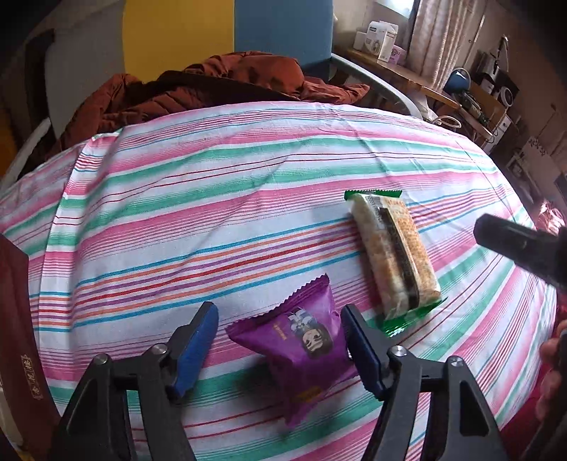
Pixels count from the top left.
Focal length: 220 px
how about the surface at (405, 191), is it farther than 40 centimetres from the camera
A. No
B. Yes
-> A
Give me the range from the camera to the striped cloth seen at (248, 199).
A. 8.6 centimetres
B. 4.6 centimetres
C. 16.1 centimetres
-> C
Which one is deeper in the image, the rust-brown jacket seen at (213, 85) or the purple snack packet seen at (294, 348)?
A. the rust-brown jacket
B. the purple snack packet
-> A
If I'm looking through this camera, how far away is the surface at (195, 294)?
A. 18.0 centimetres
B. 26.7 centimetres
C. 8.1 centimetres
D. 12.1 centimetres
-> D
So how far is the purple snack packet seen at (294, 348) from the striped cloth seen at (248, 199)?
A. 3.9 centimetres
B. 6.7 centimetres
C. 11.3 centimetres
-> C
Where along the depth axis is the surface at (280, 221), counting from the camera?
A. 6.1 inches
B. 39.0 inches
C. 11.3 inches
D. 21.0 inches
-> A
